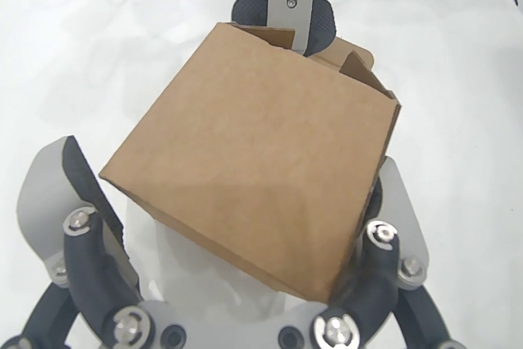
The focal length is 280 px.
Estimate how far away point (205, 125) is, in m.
0.096
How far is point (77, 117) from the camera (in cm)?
18.8
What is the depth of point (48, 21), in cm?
22.4
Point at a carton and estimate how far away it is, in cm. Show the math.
Position in the image: (255, 136)
Edges: (162, 93), (364, 212)
Apparent span = √((364 - 162)² + (212 - 93)²) = 234 px
Physical span ≈ 8.3 cm
Distance = focal length × physical span / apparent span = 280 × 8.3 / 234 = 9.9 cm
